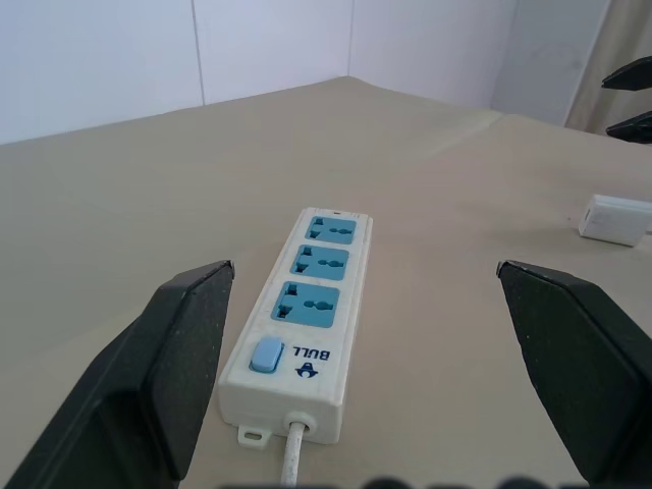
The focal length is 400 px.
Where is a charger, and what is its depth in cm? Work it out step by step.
Pixel: (615, 219)
Edges: (612, 242), (620, 197)
Size in the image = √((620 − 612)² + (242 − 197)²) = 46 px
Physical size ≈ 4.0 cm
Depth = focal length × physical size / size in the image = 400 × 4.0 / 46 = 34.8 cm
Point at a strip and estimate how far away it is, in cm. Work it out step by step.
Pixel: (303, 325)
Edges: (239, 335), (350, 353)
Size in the image = √((350 − 239)² + (353 − 335)²) = 112 px
Physical size ≈ 5.3 cm
Depth = focal length × physical size / size in the image = 400 × 5.3 / 112 = 18.9 cm
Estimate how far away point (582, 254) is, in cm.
33.7
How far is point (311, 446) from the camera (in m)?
0.185
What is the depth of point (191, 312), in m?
0.073
